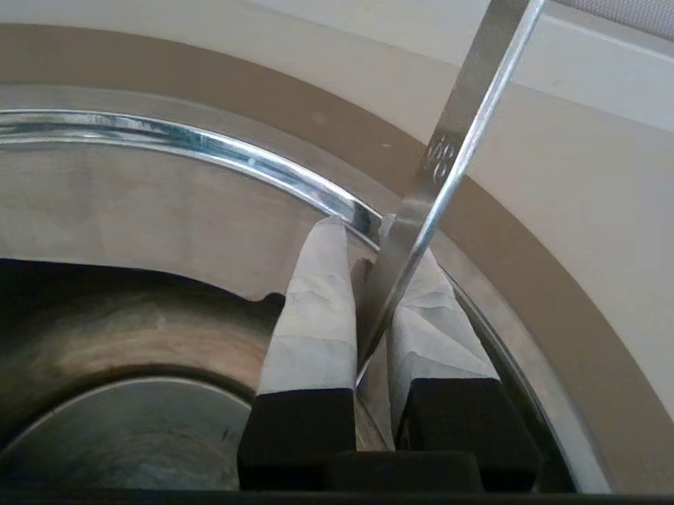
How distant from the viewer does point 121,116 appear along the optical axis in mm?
143

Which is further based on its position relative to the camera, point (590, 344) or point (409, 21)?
point (409, 21)

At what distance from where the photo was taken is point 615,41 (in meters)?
0.22

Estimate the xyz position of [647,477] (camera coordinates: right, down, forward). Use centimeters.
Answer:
(9.0, 6.6, 13.3)

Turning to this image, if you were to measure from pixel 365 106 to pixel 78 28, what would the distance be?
111 mm

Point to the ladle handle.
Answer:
(455, 148)

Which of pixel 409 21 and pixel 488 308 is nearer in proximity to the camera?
pixel 488 308

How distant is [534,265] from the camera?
0.17 m

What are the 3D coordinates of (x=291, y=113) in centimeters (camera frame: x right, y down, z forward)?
(-1.7, -5.2, 17.0)

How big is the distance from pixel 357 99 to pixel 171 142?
0.08 metres

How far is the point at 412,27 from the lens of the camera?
0.22 m

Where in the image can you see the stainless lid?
(83, 211)

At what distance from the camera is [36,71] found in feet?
0.48

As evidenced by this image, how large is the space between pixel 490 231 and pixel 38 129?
15.6 cm

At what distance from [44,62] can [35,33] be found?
0.059 ft

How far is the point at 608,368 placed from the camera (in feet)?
0.50

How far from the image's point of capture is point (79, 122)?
0.14m

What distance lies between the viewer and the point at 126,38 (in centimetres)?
16.7

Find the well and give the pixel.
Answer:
(83, 421)
